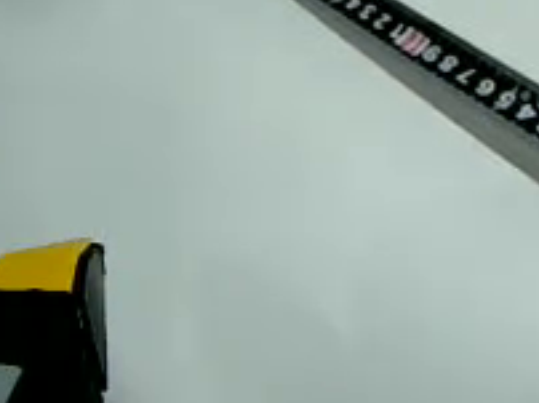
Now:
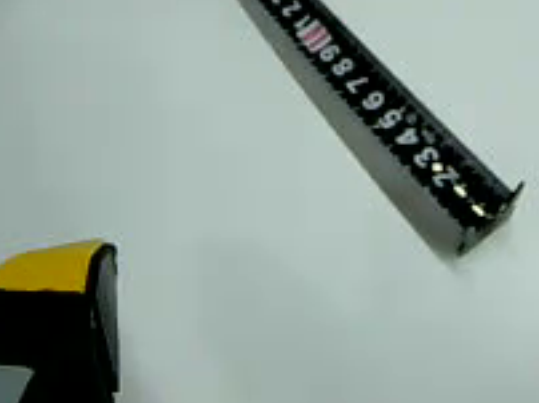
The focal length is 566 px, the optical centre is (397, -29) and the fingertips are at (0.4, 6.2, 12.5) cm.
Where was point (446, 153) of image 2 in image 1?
out of view
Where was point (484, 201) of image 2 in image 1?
out of view
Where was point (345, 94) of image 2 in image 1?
[459, 86]
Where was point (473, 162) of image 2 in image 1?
out of view
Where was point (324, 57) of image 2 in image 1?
[427, 58]
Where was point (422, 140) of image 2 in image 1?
out of view
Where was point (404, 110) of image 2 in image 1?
[516, 90]
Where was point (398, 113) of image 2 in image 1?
[512, 93]
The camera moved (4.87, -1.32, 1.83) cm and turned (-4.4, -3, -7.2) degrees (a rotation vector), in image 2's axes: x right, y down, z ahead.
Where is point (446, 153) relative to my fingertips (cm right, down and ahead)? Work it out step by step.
In image 1: out of view, so can't triangulate
Estimated depth ≈ 17.9 cm
Right of the camera ≈ 1.6 cm
Down from the camera ≈ 6.0 cm
Offset = (right, down, depth) - fingertips = (1.6, 6.0, 17.9) - (0.4, 6.2, 12.5) = (1.2, -0.2, 5.4) cm
Between the fingers? no
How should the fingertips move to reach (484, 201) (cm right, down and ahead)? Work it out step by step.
In image 1: out of view, so can't triangulate
Estimated depth ≈ 16.5 cm
Right of the camera ≈ 2.7 cm
Down from the camera ≈ 7.2 cm
Offset = (right, down, depth) - fingertips = (2.7, 7.2, 16.5) - (0.4, 6.2, 12.5) = (2.3, 1.0, 4.0) cm
Between the fingers? no
